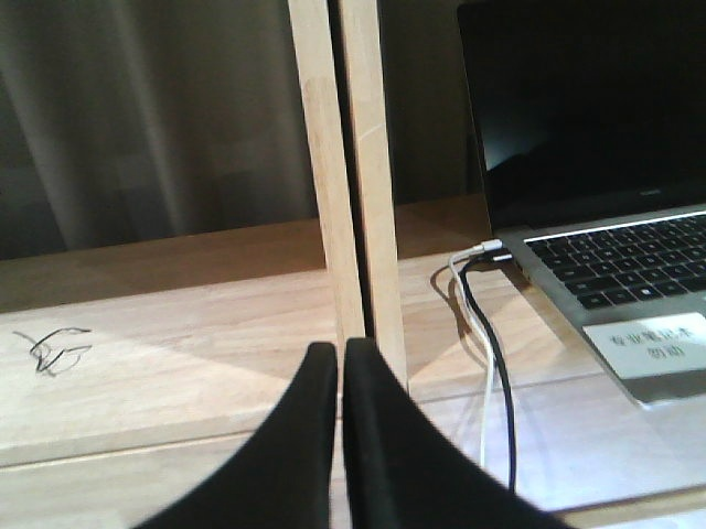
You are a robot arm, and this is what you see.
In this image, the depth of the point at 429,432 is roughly 8.1 cm.
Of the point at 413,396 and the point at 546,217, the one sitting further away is the point at 546,217.
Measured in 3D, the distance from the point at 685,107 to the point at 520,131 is 15.9 cm.
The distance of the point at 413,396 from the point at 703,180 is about 37.0 cm.
